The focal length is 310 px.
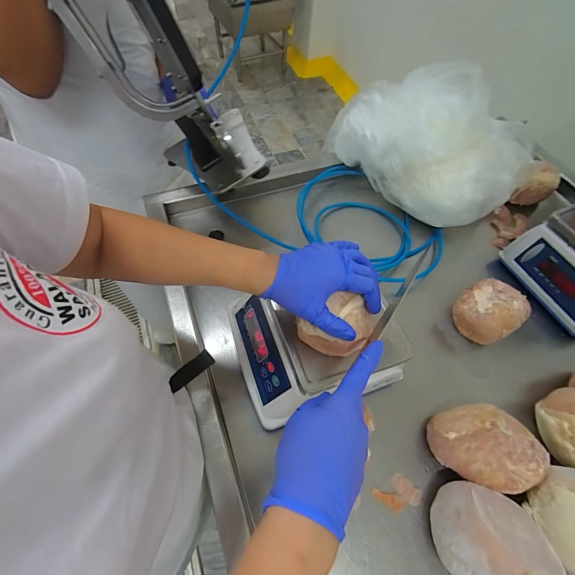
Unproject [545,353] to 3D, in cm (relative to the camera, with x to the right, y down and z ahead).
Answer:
(52.6, 13.4, 63.7)

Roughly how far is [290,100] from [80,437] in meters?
2.632

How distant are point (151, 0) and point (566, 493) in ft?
2.809

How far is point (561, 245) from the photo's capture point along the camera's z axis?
59.1cm

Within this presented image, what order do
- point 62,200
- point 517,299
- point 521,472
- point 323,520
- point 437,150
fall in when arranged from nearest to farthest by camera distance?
1. point 323,520
2. point 62,200
3. point 521,472
4. point 517,299
5. point 437,150

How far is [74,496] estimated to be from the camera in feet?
0.600

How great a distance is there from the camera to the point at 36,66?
45.7 cm

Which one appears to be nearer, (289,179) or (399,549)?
(399,549)

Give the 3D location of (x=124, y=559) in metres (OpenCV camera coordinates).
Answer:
(-0.107, 0.179, 0.206)

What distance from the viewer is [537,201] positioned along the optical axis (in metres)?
0.776

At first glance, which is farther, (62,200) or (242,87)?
(242,87)

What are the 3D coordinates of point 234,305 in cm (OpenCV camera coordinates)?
(-9.6, 3.2, 56.3)

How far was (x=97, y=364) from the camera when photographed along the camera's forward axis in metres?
0.220

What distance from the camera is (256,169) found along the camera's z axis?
598mm

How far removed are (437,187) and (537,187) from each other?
296 mm

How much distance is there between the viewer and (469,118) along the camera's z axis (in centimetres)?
61.7

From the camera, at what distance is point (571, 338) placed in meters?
0.634

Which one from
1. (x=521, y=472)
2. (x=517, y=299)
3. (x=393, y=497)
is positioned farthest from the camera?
(x=517, y=299)

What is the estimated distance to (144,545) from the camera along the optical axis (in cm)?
23.5

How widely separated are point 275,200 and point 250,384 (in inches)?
18.80

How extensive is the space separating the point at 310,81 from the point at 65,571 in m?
2.851

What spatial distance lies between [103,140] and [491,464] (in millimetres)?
895

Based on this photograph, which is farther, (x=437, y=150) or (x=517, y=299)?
(x=437, y=150)
